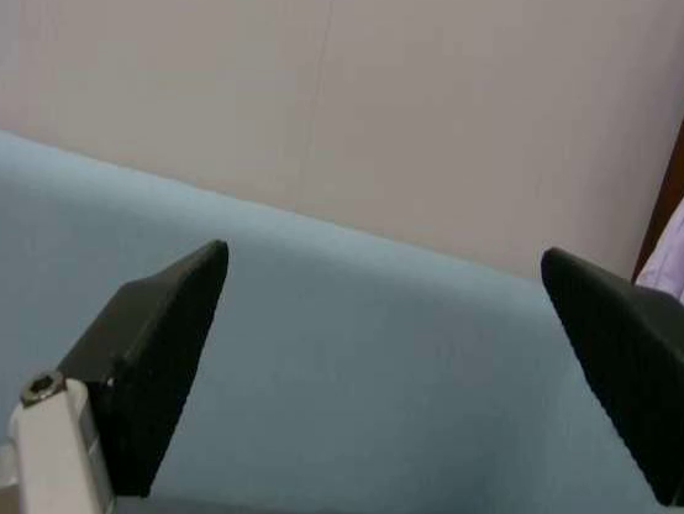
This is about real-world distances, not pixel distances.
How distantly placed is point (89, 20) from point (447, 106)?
1.915ft

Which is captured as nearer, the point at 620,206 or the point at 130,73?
the point at 130,73

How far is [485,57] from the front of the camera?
72.5cm

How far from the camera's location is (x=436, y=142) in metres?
0.740

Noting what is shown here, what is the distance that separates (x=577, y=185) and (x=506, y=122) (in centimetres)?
20.2

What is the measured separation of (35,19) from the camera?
22.80 inches

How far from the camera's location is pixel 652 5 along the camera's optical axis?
0.764 m

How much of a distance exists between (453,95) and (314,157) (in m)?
0.271

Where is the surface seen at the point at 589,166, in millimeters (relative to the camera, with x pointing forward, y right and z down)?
(815, 515, -141)

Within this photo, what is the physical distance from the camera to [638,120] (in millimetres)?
811

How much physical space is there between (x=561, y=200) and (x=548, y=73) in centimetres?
19.7

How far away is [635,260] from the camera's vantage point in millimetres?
883

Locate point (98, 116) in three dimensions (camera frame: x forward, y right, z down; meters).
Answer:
(0.617, -0.372, -0.160)

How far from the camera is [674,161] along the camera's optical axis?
0.859m

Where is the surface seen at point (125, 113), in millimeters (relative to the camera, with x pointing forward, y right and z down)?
(624, -335, -167)

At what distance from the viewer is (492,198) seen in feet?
2.580

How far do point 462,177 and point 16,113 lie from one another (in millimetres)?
730

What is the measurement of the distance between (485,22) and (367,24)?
220 millimetres

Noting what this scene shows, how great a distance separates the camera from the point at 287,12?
645mm
